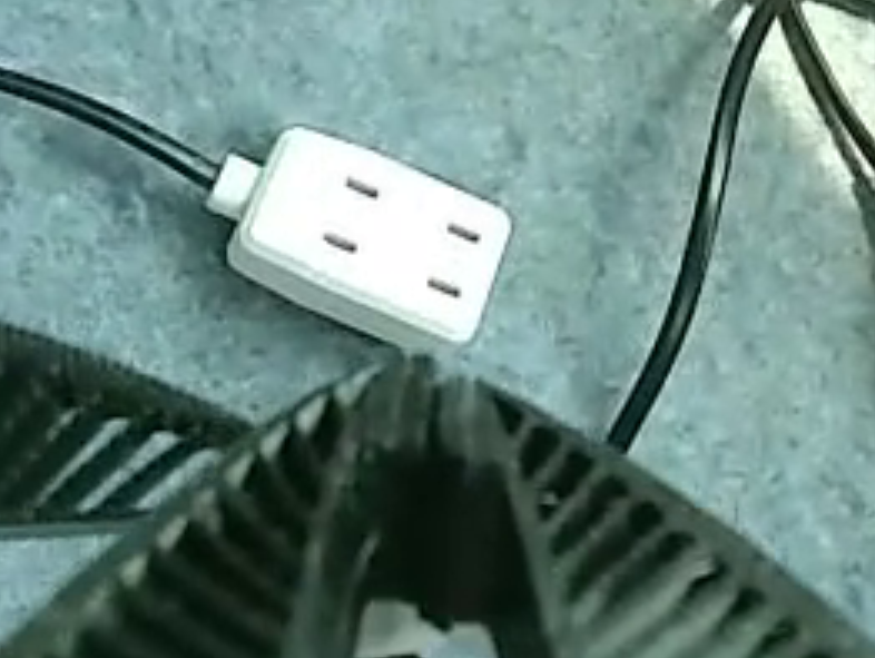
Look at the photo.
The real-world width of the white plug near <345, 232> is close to 30 millimeters.
